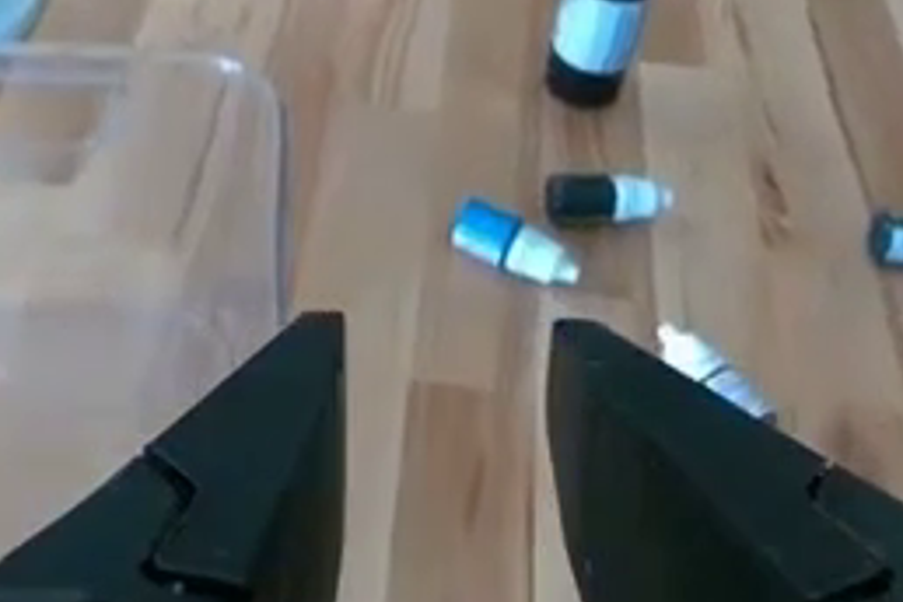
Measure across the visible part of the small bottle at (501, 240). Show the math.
Physical span ~ 4.9 cm
Endpoints: (457, 218), (576, 278)
Span in pixels = sqrt((576 - 457)**2 + (278 - 218)**2) = 133 px
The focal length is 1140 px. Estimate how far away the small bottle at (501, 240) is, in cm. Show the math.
Distance from the camera = focal length * physical span / span in pixels = 1140 * 4.9 / 133 = 42.0 cm
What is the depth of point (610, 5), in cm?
45.6
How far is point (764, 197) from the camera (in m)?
0.469
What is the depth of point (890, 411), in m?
0.399
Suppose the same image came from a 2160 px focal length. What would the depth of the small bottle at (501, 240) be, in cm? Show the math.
Distance from the camera = focal length * physical span / span in pixels = 2160 * 4.9 / 133 = 79.6 cm
